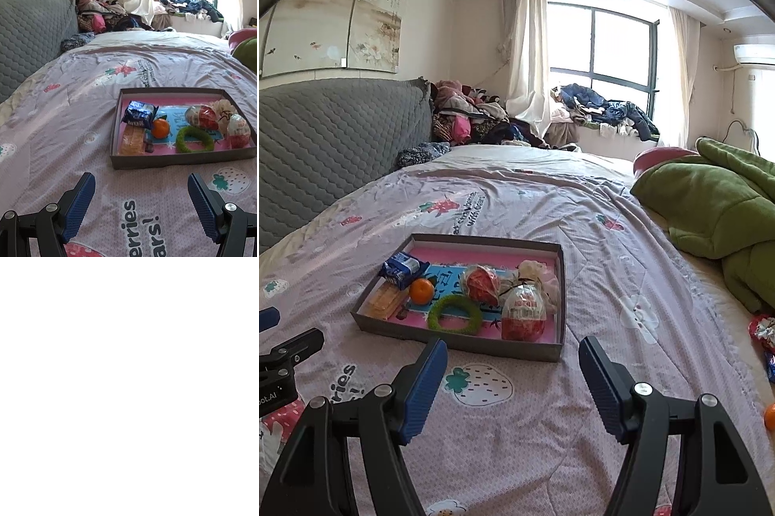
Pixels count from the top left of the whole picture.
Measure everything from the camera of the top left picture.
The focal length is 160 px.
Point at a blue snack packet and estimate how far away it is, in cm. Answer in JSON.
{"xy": [139, 114], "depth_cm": 29.6}
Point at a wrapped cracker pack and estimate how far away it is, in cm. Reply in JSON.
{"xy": [132, 141], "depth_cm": 28.6}
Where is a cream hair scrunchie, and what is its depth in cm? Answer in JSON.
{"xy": [223, 108], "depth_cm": 32.2}
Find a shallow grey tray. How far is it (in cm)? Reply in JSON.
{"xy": [184, 158], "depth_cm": 26.4}
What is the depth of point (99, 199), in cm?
22.6
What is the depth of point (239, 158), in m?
0.272
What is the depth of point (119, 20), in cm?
151.7
